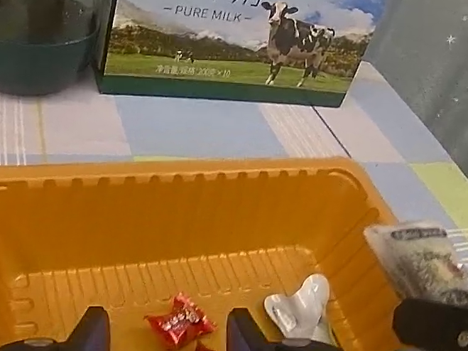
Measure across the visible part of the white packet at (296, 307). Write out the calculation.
True size: about 4.0 cm
Edges: (264, 308), (326, 307)
Apparent size = sqrt((326 - 264)^2 + (308 - 307)^2) = 62 px
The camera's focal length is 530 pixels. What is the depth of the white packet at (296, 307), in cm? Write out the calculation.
Distance from the camera = focal length * true size / apparent size = 530 * 4.0 / 62 = 34.2 cm
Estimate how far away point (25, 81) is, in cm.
43.7
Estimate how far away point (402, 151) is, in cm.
53.7
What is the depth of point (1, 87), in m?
0.438
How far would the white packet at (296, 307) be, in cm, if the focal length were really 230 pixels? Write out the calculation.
Distance from the camera = focal length * true size / apparent size = 230 * 4.0 / 62 = 14.8 cm
